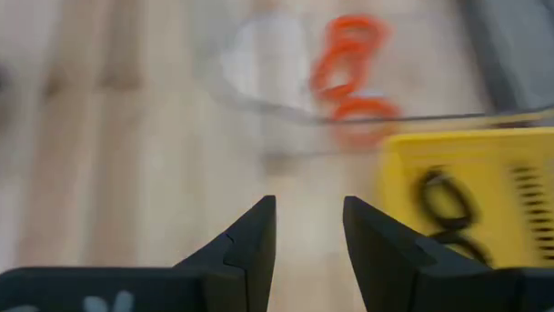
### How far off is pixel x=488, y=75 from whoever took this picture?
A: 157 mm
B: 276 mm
B

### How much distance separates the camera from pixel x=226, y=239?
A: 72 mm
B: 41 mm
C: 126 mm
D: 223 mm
A

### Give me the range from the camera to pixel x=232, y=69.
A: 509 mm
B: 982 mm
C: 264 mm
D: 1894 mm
C

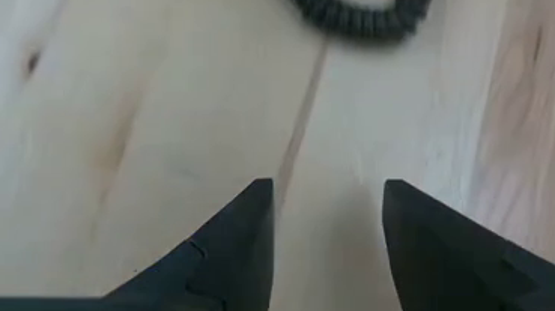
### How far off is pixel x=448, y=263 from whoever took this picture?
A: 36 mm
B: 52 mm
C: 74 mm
C

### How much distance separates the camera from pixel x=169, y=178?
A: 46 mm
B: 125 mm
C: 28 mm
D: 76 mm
B

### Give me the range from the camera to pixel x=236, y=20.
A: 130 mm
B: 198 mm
A

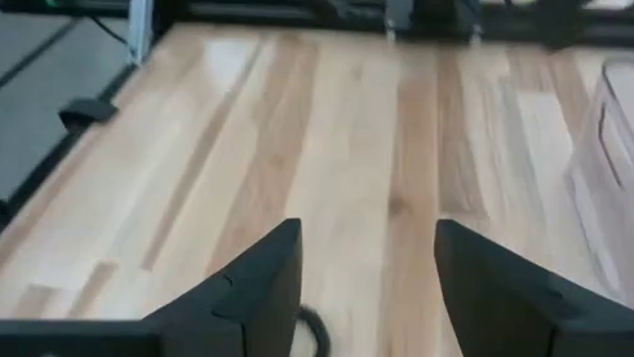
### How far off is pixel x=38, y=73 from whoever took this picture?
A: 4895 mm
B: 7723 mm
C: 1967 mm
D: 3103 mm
C

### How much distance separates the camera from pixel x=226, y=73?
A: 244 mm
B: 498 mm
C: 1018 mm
B

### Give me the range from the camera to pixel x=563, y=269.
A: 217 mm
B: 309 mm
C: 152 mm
B

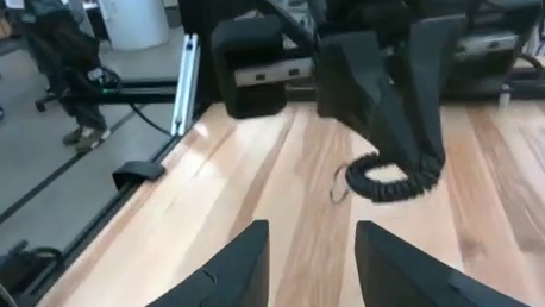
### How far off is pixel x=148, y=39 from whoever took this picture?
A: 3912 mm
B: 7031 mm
A

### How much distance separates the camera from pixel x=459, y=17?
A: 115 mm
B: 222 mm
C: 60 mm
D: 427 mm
B

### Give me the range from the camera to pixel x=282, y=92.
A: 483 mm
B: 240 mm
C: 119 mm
B

